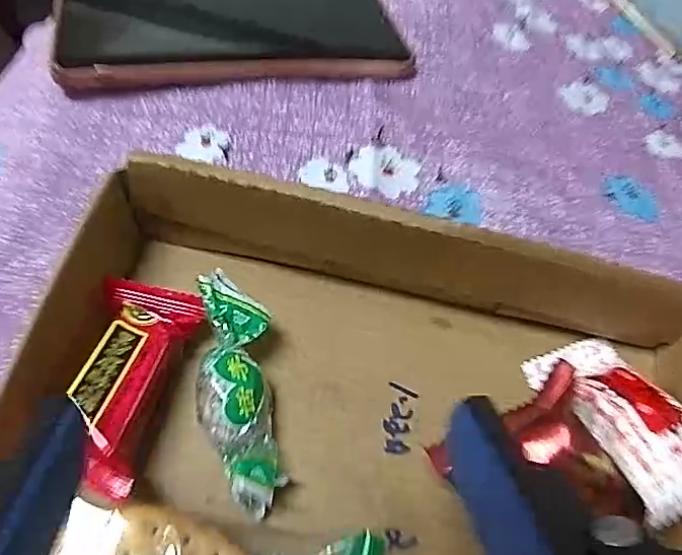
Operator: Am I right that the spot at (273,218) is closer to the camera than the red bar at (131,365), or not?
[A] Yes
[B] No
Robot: B
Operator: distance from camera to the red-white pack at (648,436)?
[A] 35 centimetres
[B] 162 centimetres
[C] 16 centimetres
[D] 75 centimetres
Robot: C
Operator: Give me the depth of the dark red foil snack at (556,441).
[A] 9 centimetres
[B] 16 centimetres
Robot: B
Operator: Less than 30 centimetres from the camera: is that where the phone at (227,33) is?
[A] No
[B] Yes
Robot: B
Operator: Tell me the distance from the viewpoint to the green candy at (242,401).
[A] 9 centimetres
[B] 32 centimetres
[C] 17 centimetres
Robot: C
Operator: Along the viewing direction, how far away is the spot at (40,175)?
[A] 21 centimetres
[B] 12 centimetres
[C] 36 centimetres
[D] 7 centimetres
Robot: A
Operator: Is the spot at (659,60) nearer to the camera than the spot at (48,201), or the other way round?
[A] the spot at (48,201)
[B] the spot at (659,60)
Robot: A
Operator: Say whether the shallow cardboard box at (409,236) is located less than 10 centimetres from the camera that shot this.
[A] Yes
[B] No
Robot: B
